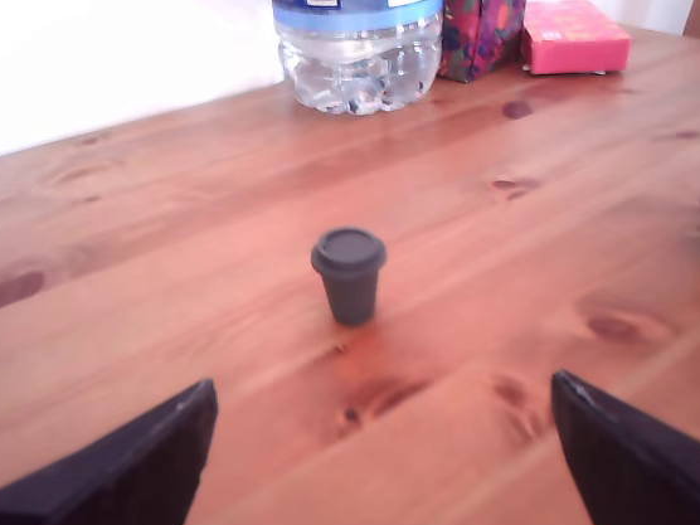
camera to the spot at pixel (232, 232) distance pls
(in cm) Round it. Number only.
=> 37
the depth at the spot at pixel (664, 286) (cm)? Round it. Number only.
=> 29
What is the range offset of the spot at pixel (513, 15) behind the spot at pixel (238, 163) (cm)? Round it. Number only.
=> 12
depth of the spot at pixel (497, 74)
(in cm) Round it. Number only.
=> 58
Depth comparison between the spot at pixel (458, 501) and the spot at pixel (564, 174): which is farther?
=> spot at pixel (564, 174)
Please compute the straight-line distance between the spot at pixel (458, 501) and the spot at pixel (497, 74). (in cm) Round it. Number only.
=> 48
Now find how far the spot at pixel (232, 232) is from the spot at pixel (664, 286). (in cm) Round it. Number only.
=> 25
